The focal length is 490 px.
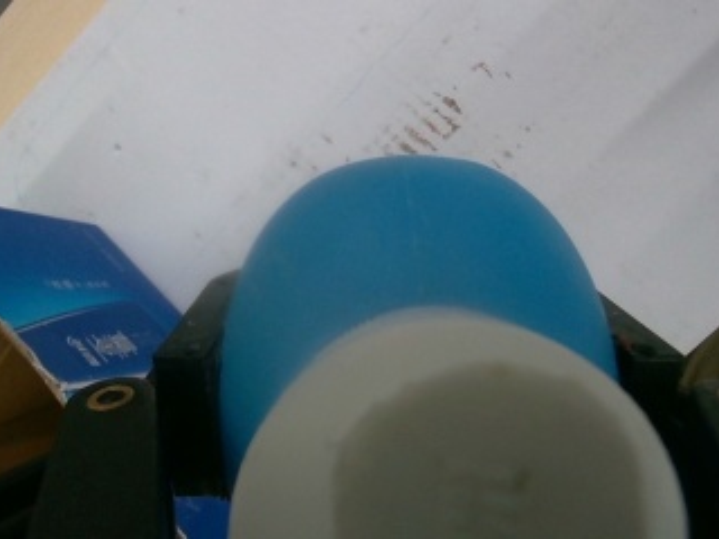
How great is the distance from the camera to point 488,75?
1.156 feet

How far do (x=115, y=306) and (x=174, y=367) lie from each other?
265mm

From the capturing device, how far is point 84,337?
0.26 meters

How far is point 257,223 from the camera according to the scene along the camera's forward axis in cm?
37.6

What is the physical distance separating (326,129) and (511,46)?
0.14m

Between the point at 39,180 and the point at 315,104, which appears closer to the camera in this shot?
the point at 315,104

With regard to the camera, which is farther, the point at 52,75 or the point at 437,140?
the point at 52,75

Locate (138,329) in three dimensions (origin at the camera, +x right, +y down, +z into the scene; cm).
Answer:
(-14.5, 3.9, 31.5)

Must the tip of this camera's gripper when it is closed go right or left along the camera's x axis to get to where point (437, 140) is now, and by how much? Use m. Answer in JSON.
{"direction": "right", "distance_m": 0.050}

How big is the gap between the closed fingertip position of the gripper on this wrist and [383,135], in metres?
0.27

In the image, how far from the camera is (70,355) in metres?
0.24

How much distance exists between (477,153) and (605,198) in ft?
0.31

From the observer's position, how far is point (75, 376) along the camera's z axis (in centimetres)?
23.5

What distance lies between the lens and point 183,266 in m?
0.39

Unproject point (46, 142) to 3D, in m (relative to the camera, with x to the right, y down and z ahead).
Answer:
(-0.263, -0.106, 0.399)

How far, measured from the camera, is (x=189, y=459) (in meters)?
0.09

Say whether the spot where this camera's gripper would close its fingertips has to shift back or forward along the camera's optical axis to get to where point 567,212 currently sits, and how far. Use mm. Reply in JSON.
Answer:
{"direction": "forward", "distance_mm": 233}

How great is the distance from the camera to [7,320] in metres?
0.23

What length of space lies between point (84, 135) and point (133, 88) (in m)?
0.06

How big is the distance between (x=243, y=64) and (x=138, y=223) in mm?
152

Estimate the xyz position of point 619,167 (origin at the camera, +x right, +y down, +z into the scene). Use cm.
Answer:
(18.0, -7.1, 34.2)

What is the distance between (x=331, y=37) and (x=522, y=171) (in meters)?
0.17

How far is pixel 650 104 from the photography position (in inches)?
13.34

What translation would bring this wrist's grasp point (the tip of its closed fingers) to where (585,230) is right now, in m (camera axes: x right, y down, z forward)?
(0.151, -0.035, 0.231)
